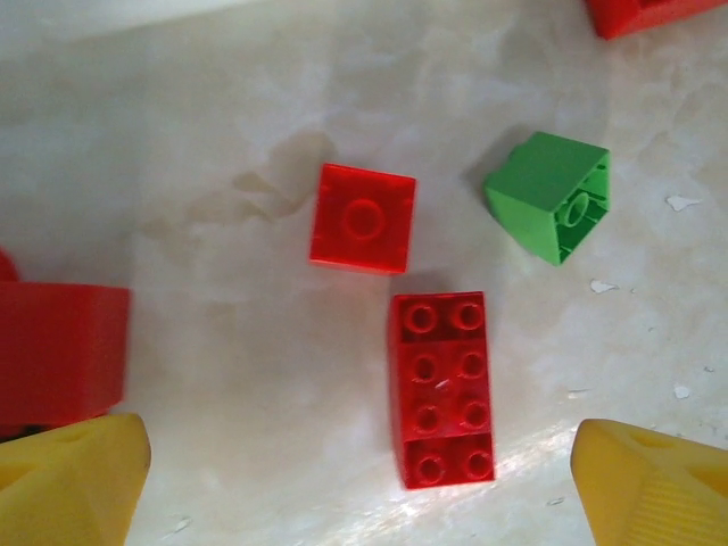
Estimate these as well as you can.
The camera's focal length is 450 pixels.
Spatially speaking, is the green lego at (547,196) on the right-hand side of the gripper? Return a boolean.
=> True
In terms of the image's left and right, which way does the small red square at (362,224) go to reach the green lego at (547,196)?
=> Right
